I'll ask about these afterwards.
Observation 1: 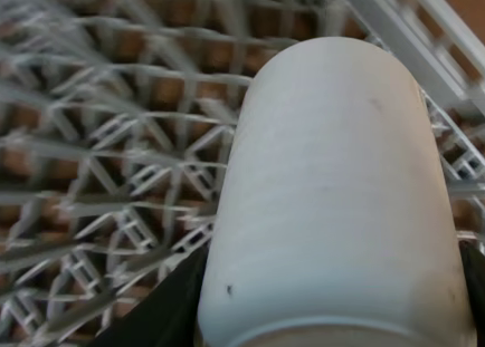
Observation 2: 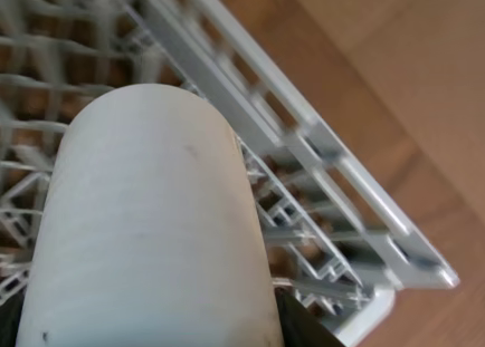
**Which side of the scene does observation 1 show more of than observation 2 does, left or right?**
Left

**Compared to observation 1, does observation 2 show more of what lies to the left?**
No

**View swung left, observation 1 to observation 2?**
No

